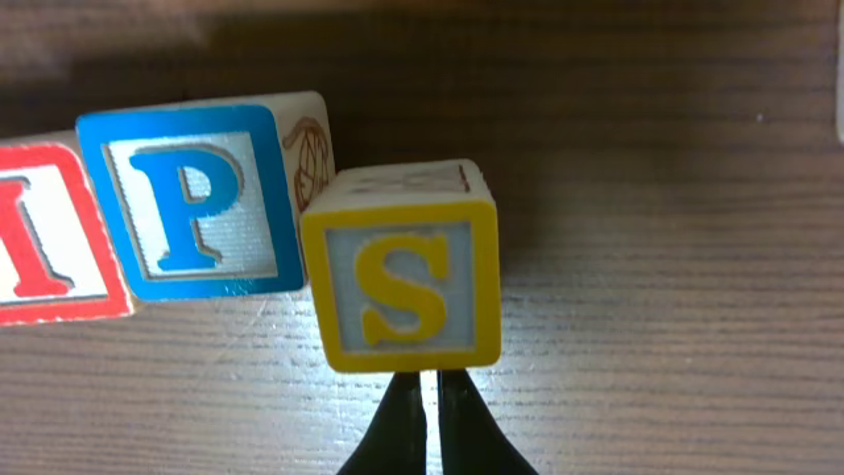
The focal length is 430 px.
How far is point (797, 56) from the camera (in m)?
0.081
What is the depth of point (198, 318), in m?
0.106
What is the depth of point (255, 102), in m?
0.062
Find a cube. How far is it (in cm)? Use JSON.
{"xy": [400, 224], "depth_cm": 6.4}
